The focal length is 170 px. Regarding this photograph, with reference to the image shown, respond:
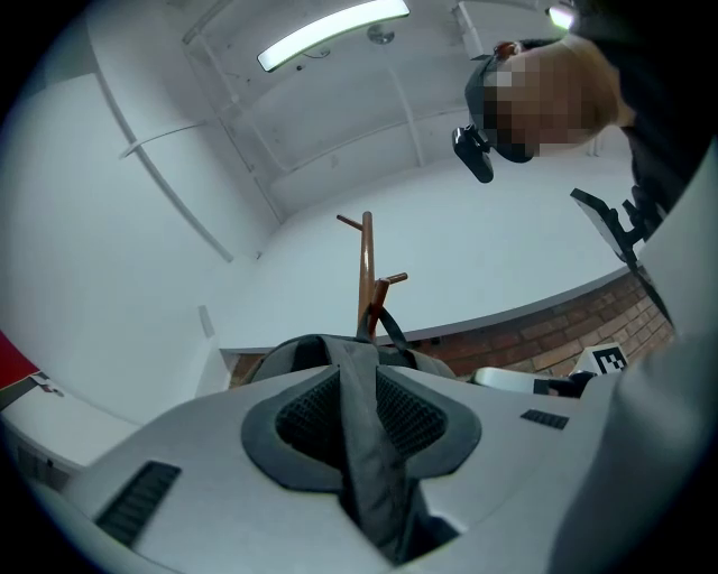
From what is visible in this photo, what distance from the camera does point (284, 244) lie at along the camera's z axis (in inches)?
55.99

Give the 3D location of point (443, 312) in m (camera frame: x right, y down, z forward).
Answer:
(0.275, 0.092, 0.525)

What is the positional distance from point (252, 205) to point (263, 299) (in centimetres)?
119.1

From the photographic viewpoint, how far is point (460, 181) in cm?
101.5

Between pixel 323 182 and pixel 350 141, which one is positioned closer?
pixel 350 141

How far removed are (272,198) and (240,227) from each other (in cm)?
61.8

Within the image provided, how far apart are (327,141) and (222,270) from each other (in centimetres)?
159.9

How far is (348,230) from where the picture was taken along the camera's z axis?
1.116 meters

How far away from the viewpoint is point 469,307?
49.5 cm

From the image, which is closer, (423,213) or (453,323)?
(453,323)

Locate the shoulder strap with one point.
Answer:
[365,448]

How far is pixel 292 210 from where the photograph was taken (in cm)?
191.1

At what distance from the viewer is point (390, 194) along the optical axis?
1.238 meters

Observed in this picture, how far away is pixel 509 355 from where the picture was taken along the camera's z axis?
0.450 m

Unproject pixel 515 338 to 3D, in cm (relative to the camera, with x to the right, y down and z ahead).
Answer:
(56.1, 19.5, 47.2)

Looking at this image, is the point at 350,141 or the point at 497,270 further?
the point at 350,141

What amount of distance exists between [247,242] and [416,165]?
6.065 feet

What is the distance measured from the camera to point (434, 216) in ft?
2.824
